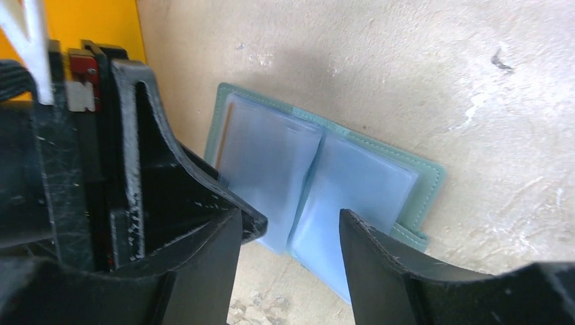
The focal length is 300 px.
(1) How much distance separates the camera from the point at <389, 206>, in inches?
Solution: 7.0 in
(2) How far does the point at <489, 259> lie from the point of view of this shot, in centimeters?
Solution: 17.1 cm
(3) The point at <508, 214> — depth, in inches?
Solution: 6.4 in
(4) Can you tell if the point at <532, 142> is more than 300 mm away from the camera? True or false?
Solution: false
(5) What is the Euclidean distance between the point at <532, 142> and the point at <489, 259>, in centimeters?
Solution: 7.1 cm
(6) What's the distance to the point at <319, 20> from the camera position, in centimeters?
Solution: 17.9 cm
